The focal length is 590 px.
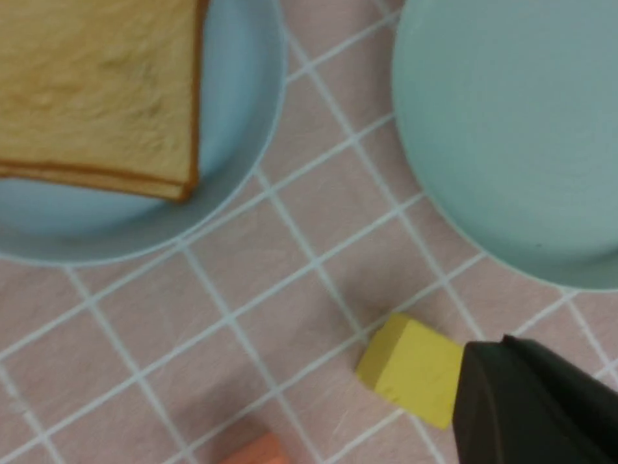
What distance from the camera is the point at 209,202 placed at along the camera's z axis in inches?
10.40

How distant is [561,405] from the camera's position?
0.317ft

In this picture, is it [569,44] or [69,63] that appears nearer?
[69,63]

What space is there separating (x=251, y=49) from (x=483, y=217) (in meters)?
0.145

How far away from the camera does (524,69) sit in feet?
1.074

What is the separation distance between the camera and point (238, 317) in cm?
28.1

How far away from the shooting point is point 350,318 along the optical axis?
29.1 centimetres

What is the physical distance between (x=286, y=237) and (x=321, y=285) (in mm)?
29

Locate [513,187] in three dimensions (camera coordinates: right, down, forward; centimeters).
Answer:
(10.7, -2.3, 31.6)

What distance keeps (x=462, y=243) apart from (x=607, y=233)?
81 millimetres

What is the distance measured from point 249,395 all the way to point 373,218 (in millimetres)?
106

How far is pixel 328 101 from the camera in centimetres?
30.3

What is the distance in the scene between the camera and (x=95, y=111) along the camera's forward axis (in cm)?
24.1

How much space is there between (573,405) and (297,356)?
0.644ft

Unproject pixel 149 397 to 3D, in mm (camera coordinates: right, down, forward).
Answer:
(-74, 77, 267)

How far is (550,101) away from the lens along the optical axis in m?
0.328

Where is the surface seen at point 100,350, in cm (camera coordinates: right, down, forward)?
(-9.6, 5.5, 26.6)

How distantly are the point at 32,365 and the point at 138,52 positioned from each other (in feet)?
0.483

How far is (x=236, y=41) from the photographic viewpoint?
11.16 inches
